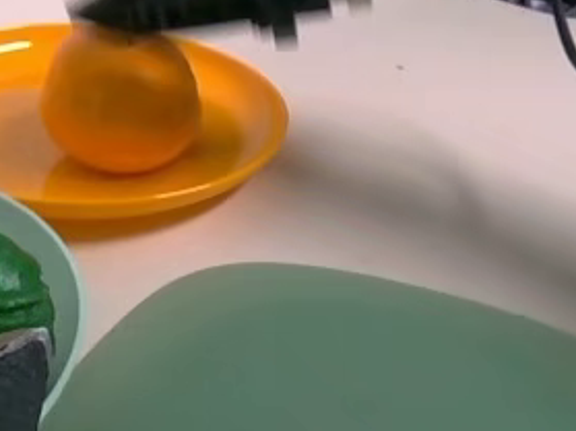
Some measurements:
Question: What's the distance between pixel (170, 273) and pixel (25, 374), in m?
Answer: roughly 0.225 m

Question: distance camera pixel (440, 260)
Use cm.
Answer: roughly 34.5 cm

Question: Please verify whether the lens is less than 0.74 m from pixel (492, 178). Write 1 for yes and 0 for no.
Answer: 1

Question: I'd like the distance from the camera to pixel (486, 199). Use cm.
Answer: roughly 39.8 cm

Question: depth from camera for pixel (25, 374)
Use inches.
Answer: roughly 3.6 in

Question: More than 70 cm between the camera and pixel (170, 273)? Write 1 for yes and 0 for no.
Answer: 0

